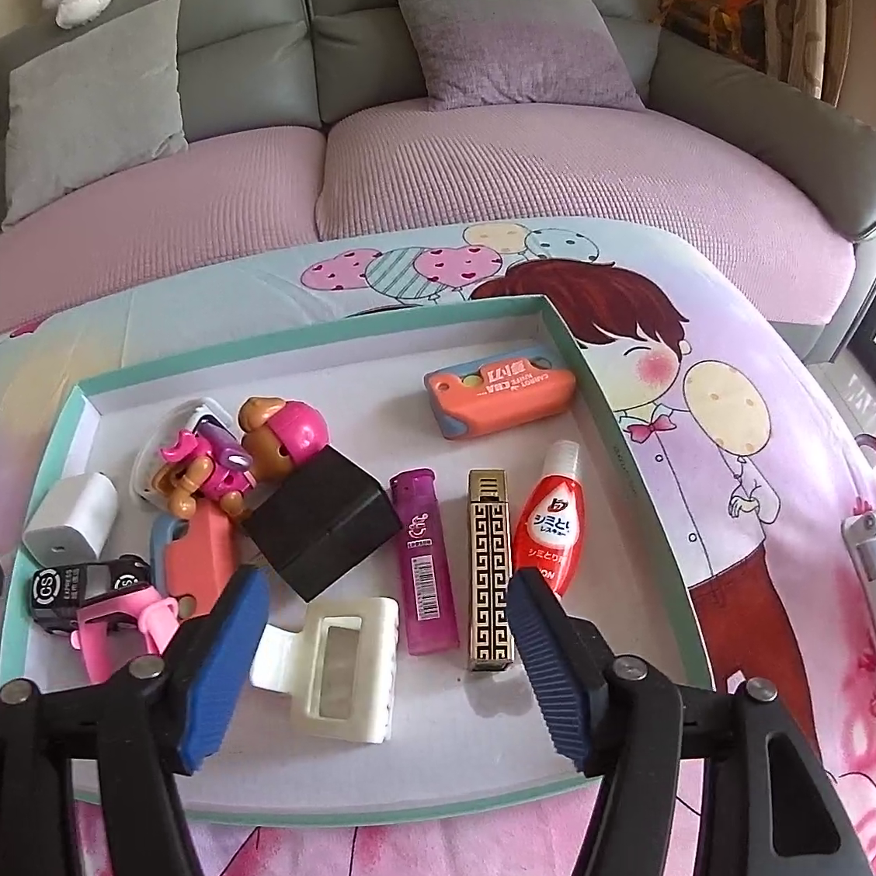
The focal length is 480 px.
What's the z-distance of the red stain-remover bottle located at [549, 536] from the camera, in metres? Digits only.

0.176

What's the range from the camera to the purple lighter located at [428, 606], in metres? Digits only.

0.175

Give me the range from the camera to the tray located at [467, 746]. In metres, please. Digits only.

0.150

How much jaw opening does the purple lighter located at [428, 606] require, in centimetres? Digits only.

1.9

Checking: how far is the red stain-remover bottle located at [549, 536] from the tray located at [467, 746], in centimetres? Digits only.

8.7

